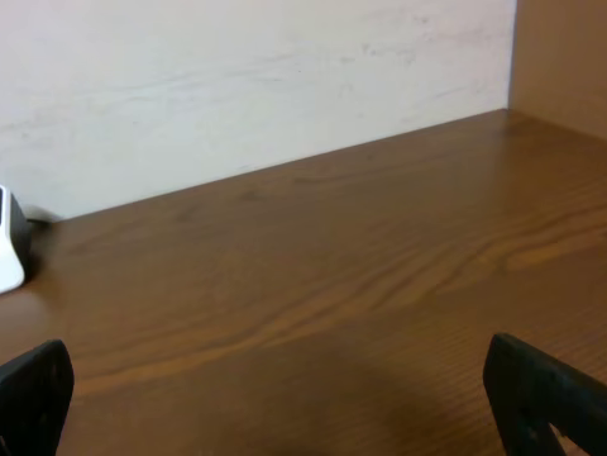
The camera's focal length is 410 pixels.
What distance separates the spot at pixel x=331, y=388 from the camera? Answer: 289 millimetres
What distance separates the spot at pixel x=581, y=66 from the camera? Answer: 580 millimetres
What distance separates the spot at pixel x=6, y=34 from the camera? Answer: 445 millimetres
